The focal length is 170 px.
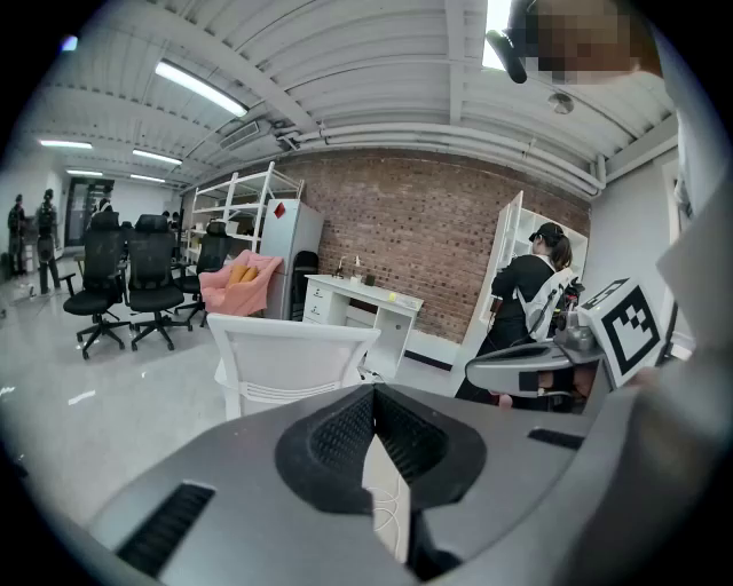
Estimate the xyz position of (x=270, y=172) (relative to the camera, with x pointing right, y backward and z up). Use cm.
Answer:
(-121.6, -168.6, 151.0)

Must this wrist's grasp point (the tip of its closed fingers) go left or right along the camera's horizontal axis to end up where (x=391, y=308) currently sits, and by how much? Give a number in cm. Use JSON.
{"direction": "right", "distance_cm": 16.8}

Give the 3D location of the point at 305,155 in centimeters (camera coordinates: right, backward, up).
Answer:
(-104.7, -224.3, 226.3)

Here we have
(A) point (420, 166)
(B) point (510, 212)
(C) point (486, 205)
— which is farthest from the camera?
(A) point (420, 166)

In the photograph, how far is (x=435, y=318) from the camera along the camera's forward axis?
1911 millimetres

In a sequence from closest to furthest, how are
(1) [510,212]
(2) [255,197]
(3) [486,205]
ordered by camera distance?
(1) [510,212]
(3) [486,205]
(2) [255,197]

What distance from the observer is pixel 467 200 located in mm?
1630

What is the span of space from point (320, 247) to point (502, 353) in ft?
7.94

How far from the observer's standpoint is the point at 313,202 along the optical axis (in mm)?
2270

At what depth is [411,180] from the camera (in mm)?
1802

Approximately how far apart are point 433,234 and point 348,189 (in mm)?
1250

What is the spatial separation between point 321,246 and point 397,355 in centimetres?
172.2

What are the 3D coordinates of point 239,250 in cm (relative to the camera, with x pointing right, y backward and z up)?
(-212.1, -238.7, 73.8)

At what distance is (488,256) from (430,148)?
4.797 ft

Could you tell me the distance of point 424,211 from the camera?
1808 millimetres

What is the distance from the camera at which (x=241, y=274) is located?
1.61m

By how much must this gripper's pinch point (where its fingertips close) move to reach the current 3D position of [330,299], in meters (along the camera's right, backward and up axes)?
(-0.407, -1.595, 0.013)

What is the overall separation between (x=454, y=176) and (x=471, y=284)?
124.8cm

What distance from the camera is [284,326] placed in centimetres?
36.0

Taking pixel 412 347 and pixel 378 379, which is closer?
pixel 378 379

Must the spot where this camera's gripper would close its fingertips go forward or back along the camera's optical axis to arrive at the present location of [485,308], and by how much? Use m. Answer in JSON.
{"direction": "forward", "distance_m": 1.339}

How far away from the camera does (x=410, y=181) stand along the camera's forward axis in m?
1.81

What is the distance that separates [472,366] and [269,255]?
219.9cm

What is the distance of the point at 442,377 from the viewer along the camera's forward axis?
1.74 metres

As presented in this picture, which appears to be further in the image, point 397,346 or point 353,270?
point 353,270

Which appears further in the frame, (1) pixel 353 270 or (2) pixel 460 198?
(1) pixel 353 270

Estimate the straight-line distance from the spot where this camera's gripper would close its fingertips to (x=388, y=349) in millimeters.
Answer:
1873
